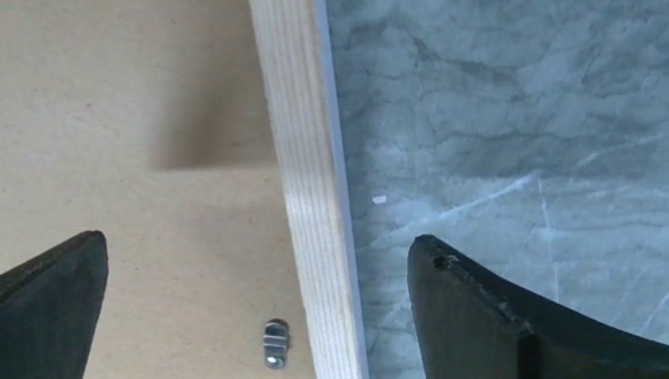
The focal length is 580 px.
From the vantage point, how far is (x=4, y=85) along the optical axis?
16.8 cm

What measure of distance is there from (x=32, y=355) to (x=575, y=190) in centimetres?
14.6

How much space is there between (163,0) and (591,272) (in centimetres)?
15.1

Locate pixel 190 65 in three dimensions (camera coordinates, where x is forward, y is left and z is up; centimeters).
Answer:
(16.1, 4.1, 3.5)

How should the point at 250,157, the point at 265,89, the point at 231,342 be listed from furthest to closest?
the point at 231,342, the point at 250,157, the point at 265,89

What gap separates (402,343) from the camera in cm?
20.9

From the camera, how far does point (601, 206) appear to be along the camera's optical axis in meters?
0.18

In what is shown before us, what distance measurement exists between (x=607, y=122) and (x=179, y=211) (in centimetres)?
12.9

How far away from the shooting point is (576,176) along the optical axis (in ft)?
0.56

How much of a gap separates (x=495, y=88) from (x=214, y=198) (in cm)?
9.0

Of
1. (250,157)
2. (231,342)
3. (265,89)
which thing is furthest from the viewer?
(231,342)

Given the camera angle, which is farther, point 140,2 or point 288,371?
point 288,371

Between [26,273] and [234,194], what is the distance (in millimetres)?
81

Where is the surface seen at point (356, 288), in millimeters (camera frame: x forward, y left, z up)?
(192, -7, -32)

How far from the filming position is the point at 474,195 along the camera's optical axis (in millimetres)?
177

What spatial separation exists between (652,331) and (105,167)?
0.18 meters

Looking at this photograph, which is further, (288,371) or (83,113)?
(288,371)

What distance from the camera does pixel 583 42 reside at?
15.3 centimetres

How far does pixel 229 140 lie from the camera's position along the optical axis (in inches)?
6.79

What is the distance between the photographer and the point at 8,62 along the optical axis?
16.5cm

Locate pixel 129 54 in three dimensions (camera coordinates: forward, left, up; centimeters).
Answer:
(16.1, 5.9, 3.9)

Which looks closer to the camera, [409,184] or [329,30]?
[329,30]

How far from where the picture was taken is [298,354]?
21.3 cm
